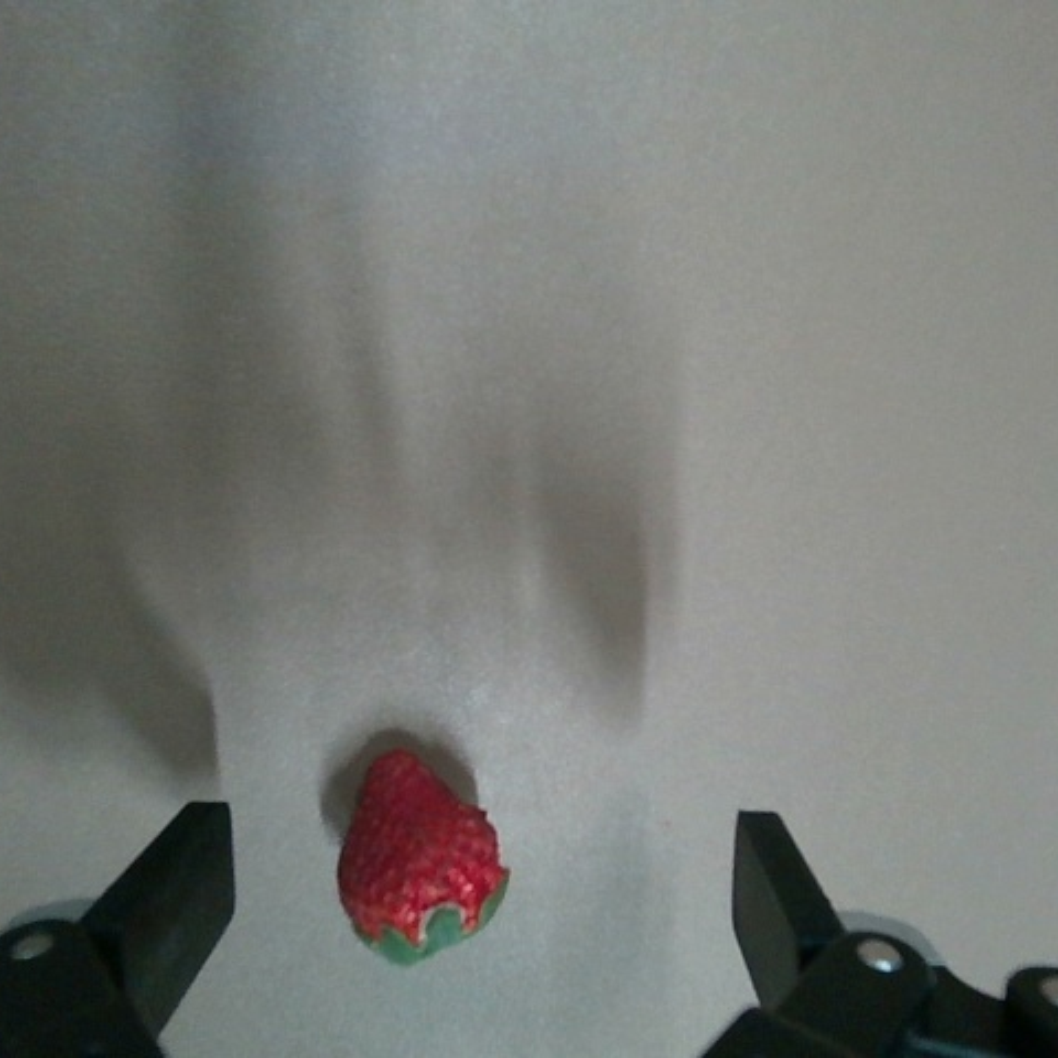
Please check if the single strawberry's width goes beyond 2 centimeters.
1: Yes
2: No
1: Yes
